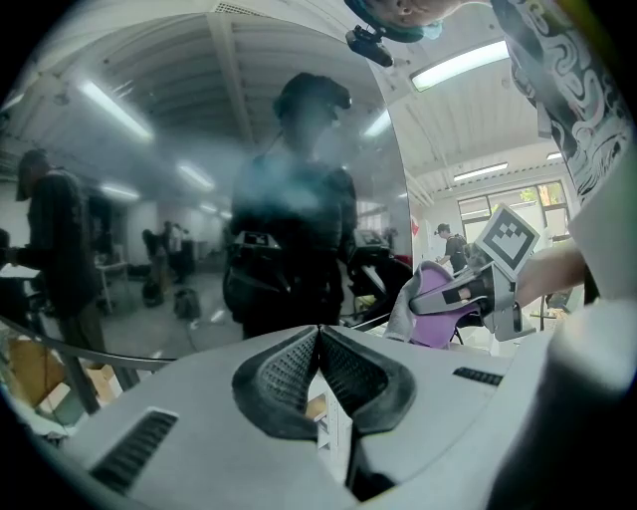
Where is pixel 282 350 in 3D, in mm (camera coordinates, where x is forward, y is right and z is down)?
(70, -20, 53)

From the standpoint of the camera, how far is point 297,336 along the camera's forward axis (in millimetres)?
87

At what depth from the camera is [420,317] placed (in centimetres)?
18.7

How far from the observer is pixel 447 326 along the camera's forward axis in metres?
0.17

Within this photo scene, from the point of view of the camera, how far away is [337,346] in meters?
0.08

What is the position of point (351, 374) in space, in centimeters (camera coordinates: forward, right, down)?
(7.1, 1.9, 7.0)

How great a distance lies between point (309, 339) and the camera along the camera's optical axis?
9.2 centimetres

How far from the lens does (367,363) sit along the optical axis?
0.06 metres

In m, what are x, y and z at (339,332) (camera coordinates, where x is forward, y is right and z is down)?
(0.091, 0.014, 0.054)

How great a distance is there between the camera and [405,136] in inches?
78.67

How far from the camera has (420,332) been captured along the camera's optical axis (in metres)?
0.19

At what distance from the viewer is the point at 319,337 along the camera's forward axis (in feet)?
0.33
